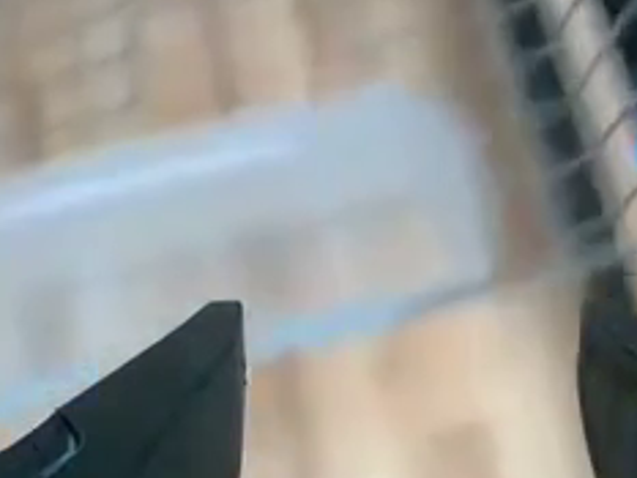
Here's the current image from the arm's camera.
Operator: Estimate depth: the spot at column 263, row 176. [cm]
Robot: 27.0 cm.
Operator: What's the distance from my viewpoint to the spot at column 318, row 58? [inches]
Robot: 16.9 in.
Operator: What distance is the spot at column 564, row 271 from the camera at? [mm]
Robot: 380 mm.
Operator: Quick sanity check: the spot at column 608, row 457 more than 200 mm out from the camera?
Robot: No.
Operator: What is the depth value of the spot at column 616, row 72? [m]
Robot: 0.386 m.
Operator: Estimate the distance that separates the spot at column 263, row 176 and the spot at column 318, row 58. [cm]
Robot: 17.5 cm.
